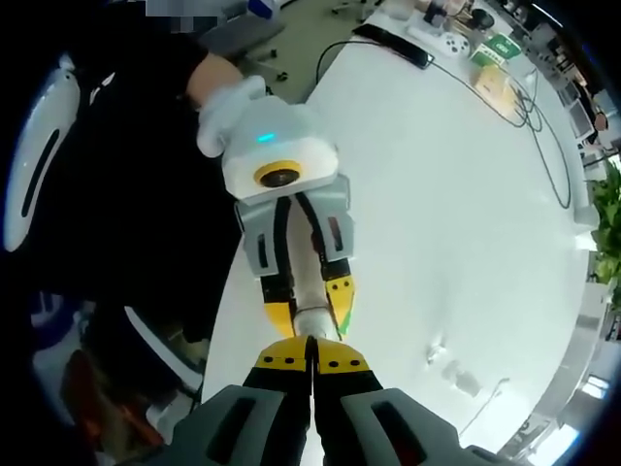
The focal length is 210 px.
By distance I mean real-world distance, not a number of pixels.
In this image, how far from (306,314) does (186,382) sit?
0.337 meters

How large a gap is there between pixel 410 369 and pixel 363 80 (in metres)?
0.425

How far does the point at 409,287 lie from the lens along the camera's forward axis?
229mm

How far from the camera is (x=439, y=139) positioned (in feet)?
0.776

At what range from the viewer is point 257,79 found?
0.095m

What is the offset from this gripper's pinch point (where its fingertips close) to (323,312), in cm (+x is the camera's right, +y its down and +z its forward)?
(-0.9, -0.3, 1.8)

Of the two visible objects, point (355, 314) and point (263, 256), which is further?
point (355, 314)

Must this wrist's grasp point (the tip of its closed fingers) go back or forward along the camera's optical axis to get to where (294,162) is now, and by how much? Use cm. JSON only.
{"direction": "back", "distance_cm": 2.7}

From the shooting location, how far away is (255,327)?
8.68 inches

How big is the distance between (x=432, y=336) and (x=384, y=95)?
34.6 centimetres

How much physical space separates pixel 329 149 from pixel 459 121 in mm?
301

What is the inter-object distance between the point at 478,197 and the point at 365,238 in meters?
0.199

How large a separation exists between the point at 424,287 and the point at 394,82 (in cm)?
30.9

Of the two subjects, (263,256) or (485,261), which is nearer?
(263,256)

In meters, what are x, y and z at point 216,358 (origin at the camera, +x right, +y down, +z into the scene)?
(-0.138, 0.158, 0.217)

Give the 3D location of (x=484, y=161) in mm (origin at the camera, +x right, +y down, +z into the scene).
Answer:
(272, -130, 241)

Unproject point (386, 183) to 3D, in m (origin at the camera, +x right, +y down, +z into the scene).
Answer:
(0.079, -0.068, 0.231)

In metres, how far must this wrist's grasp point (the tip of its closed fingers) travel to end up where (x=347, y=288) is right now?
0.032

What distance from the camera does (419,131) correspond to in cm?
23.5

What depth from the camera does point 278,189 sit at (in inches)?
5.43

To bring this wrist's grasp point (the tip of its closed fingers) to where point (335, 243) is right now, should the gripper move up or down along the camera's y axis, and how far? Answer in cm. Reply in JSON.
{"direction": "up", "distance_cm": 5.3}

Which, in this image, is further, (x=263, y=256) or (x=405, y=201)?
(x=405, y=201)

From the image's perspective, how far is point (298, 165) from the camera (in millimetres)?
104

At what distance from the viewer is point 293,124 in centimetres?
9.1

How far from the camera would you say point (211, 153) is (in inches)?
4.23
